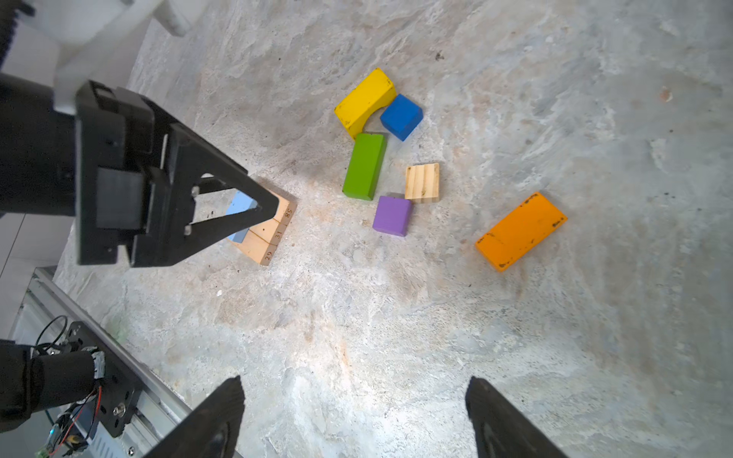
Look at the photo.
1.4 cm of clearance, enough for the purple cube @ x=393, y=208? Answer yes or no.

No

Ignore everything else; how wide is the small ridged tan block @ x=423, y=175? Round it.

Approximately 3 cm

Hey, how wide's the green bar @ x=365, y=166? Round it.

Approximately 3 cm

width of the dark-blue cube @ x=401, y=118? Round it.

Approximately 3 cm

